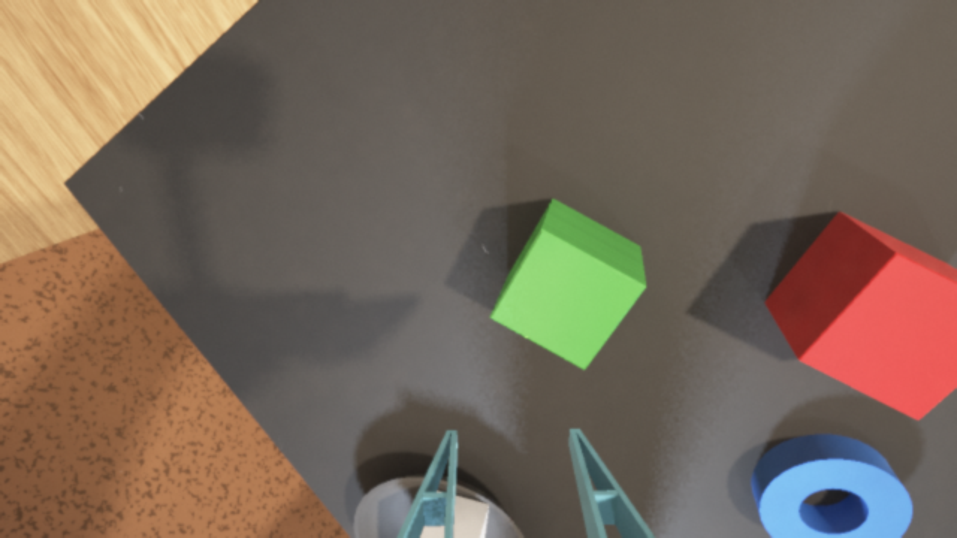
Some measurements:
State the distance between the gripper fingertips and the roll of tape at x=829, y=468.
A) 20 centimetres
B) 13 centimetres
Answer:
A) 20 centimetres
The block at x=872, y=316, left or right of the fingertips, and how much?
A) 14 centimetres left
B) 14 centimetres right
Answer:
B) 14 centimetres right
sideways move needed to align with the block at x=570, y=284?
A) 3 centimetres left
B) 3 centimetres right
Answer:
B) 3 centimetres right
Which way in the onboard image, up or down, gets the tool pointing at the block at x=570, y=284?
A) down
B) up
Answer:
B) up
